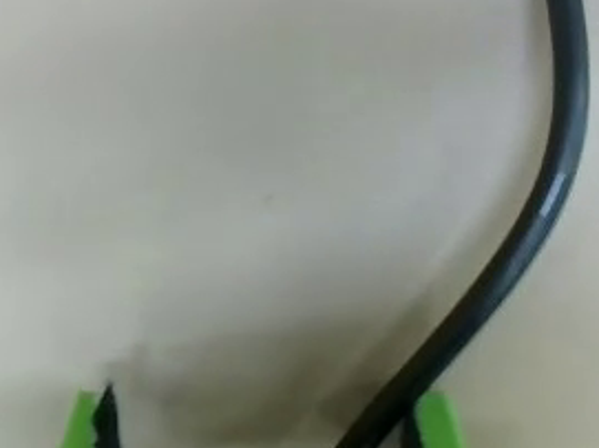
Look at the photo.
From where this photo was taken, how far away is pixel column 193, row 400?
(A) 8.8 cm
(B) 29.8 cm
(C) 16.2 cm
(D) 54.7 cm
(C) 16.2 cm
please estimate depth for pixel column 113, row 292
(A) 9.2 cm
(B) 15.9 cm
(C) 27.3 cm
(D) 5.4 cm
(B) 15.9 cm
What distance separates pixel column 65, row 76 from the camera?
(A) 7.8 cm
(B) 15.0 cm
(B) 15.0 cm
